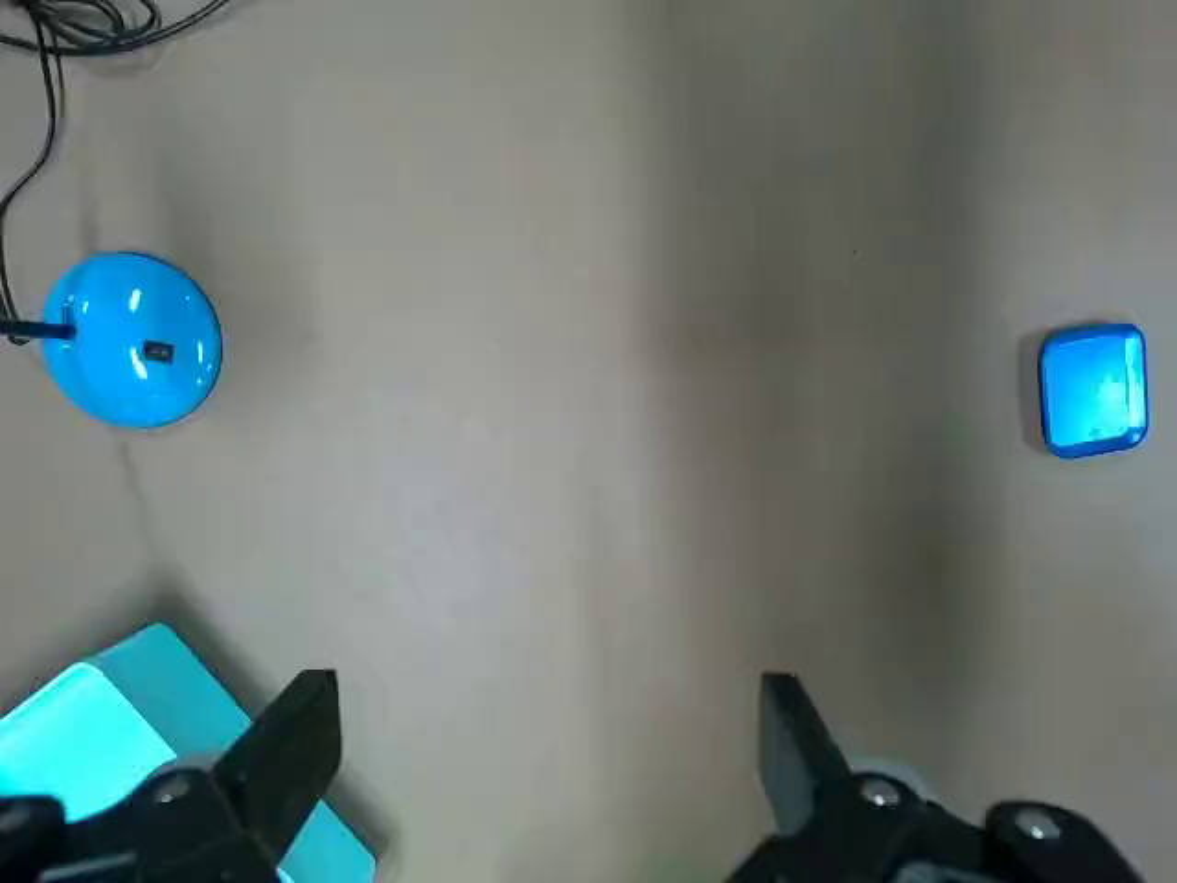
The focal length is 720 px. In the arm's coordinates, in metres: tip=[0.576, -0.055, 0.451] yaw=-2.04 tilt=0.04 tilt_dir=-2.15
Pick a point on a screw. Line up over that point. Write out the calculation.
Screw: pixel (1036, 823)
Going straight down, the gripper lands at: (567, 441)
Error right in the picture ≈ 0.062 m
Error up in the picture ≈ 0.012 m, after correcting for the viewing angle (in raw pixels, the point is below the landing spot)
Picture right, in the arm's axes = (cos(yaw), sin(yaw)) = (cos(-2.04), sin(-2.04)) = (-0.452, -0.892)
Picture up, in the arm's axes = (-sin(yaw), cos(yaw)) = (0.892, -0.452)
Move = error right × picture right + error up × picture up = 0.062 × (-0.452, -0.892) + 0.012 × (0.892, -0.452) = (-0.017, -0.061) m
Target = tip + move = (0.576, -0.055) + (-0.017, -0.061) = (0.559, -0.116) m
Distance to move = √((-0.017)² + (-0.061)²) = 0.063 m
Already lined up (within 0.02 m)? 0.063 ≥ 0.02, so no
